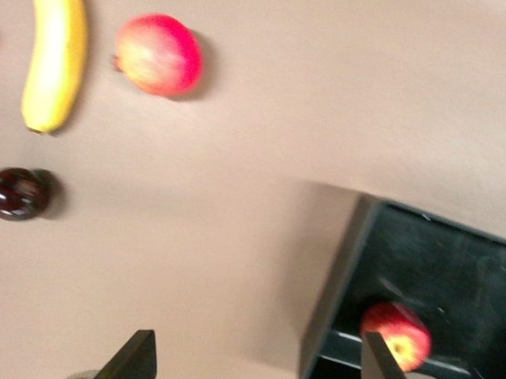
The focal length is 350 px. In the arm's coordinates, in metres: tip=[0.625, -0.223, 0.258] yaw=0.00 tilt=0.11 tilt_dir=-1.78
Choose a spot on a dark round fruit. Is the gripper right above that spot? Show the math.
Dark round fruit: at (19, 193)
Where the gripper would land: (277, 226)
Gap right in the image ~ -0.276 m
Gap up in the image ~ 0.050 m
Image right, in the arm's axes = (cos(yaw), sin(yaw)) = (cos(0.00), sin(0.00)) = (1.000, 0.000)
Image up, in the arm's axes = (-sin(yaw), cos(yaw)) = (0.000, 1.000)
Move = gap right * image right + gap up * image up = -0.276 * (1.000, 0.000) + 0.050 * (0.000, 1.000) = (-0.276, 0.050) m
New position = tip + move = (0.625, -0.223) + (-0.276, 0.050) = (0.349, -0.173) m
Distance to move = sqrt((-0.276)**2 + 0.050**2) = 0.280 m
Lined up (within 0.02 m)? 0.280 >= 0.02, so no
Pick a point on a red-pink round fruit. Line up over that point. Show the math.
Red-pink round fruit: at (158, 54)
Where the gripper would land: (277, 226)
Gap right in the image ~ -0.103 m
Gap up in the image ~ 0.179 m
Image right, in the arm's axes = (cos(yaw), sin(yaw)) = (cos(0.00), sin(0.00)) = (1.000, 0.000)
Image up, in the arm's axes = (-sin(yaw), cos(yaw)) = (0.000, 1.000)
Move = gap right * image right + gap up * image up = -0.103 * (1.000, 0.000) + 0.179 * (0.000, 1.000) = (-0.103, 0.179) m
New position = tip + move = (0.625, -0.223) + (-0.103, 0.179) = (0.522, -0.044) m
Distance to move = sqrt((-0.103)**2 + 0.179**2) = 0.207 m
Lined up before the move (within 0.02 m)? 0.207 >= 0.02, so no
